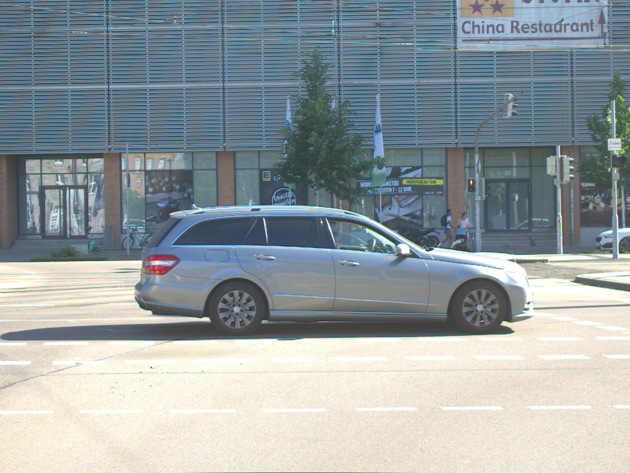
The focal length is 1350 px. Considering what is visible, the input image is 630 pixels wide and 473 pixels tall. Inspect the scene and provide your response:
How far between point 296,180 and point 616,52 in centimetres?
1773

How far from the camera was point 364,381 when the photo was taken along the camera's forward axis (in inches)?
471

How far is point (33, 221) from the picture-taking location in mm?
65404

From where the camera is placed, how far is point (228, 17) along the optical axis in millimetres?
62614

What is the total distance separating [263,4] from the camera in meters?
62.7

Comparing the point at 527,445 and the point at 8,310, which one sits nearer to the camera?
the point at 527,445

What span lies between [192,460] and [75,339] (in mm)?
7204

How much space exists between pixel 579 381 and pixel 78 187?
181 ft

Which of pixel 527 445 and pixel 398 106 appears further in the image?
pixel 398 106

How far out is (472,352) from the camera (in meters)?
14.3

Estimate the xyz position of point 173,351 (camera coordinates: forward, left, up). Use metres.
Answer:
(14.15, 1.49, -1.20)

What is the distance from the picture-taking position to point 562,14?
62089 mm

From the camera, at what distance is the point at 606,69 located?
2455 inches

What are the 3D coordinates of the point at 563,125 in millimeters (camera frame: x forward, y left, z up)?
(62273, -11418, 5038)

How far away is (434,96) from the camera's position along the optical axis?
205 ft

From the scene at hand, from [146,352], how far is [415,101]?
161 feet

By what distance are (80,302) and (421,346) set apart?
27.4 ft

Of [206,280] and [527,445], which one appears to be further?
[206,280]

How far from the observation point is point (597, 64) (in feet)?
204

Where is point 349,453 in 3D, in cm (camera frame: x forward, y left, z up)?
(860, -22, -137)

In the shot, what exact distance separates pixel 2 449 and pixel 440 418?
3.31 meters

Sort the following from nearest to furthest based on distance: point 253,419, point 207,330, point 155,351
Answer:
1. point 253,419
2. point 155,351
3. point 207,330

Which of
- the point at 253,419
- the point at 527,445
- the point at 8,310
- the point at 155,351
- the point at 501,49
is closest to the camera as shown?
the point at 527,445
